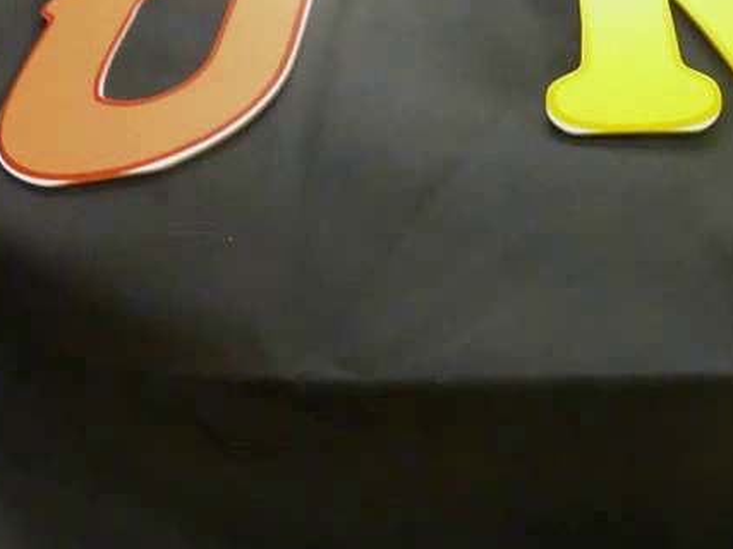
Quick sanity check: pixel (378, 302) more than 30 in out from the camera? no
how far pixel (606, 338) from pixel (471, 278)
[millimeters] ~82 mm
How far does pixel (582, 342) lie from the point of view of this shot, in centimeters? Maybe 27 cm.
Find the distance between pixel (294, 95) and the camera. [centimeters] I'd estimate 33 cm.
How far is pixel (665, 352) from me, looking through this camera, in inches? Depth: 10 in.
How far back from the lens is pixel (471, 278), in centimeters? Depth: 29 cm.
